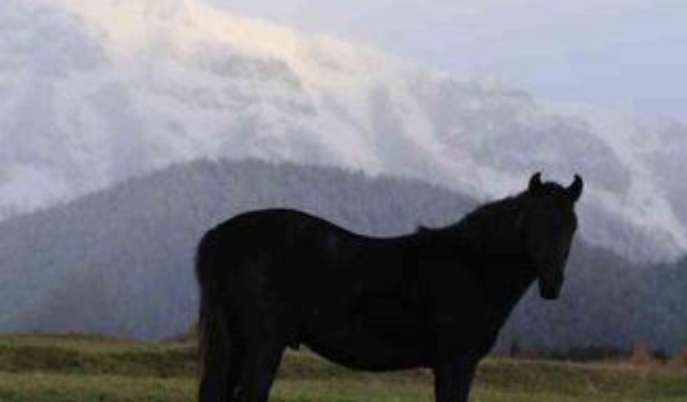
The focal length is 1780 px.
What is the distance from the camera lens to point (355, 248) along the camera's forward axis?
2178 centimetres

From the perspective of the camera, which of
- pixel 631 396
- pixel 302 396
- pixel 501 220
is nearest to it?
pixel 501 220

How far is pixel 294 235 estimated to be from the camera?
21759mm

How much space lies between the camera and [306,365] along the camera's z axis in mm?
72440

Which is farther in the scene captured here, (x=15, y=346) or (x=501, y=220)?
(x=15, y=346)

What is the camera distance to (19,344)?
75.0 m

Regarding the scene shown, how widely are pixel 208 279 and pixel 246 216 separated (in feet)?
2.96

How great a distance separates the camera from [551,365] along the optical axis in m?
77.0

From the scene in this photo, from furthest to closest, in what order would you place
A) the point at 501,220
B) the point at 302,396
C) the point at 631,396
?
the point at 631,396 → the point at 302,396 → the point at 501,220

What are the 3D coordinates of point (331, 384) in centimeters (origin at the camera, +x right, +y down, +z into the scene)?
(-43, 701, 6815)

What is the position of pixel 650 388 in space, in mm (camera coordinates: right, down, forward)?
(13355, 8168, 76965)

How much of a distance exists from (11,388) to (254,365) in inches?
1394

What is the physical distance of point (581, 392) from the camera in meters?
73.6

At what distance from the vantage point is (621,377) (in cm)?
7757

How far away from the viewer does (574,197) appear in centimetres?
2092

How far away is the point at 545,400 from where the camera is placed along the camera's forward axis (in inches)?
2559

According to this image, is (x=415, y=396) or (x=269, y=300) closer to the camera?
(x=269, y=300)

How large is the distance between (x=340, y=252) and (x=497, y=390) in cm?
4998

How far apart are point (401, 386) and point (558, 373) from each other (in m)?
9.34

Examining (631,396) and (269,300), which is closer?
(269,300)

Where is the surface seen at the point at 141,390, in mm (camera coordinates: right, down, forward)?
(-6527, 6130, 57880)

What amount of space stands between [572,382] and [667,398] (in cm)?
435

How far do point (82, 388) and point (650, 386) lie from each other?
29684 mm
